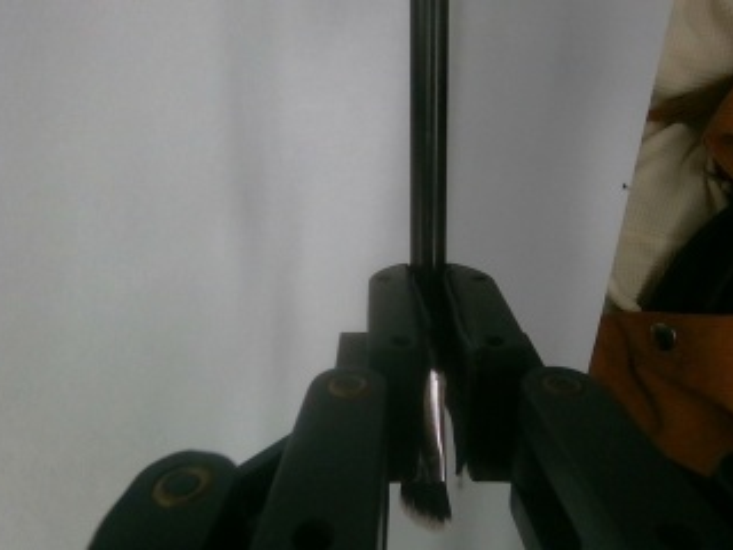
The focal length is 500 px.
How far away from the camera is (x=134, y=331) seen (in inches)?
6.42

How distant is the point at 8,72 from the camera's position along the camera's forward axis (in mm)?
155

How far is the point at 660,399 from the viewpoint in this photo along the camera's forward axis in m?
0.248

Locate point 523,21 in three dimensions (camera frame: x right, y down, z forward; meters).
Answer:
(0.053, -0.086, 0.167)

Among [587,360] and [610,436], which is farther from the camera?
[587,360]

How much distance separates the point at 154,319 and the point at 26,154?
0.064 metres

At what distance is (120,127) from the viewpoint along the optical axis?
0.520 feet

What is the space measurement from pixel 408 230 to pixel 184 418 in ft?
0.320

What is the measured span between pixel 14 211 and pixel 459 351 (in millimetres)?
150

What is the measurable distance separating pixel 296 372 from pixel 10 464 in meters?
0.096

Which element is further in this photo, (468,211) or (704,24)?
(704,24)

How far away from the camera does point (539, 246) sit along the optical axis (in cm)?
17.2

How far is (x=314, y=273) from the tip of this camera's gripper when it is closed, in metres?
0.062

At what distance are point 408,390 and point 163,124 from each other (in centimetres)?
12.6

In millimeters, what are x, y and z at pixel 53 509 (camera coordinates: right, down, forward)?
(-103, 77, 165)

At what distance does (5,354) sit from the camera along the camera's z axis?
0.160 meters

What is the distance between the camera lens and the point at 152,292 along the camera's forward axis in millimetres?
163

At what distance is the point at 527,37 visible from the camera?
0.167 metres

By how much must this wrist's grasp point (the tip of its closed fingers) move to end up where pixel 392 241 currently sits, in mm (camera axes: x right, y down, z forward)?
(-4, -19, 55)

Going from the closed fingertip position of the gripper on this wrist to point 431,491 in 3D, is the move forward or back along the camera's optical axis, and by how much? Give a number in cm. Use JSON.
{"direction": "back", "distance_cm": 2.3}

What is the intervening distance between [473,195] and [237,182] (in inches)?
3.10

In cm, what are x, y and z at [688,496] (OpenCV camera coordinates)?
(3.3, 2.3, 4.9)

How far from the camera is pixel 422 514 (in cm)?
9.2

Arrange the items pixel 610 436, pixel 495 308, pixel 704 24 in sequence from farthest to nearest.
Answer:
pixel 704 24
pixel 495 308
pixel 610 436

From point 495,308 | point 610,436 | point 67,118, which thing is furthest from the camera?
point 67,118

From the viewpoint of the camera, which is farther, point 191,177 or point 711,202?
point 711,202

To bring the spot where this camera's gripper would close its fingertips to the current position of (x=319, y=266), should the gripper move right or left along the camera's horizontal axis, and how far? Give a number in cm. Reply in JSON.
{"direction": "left", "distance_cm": 2.8}
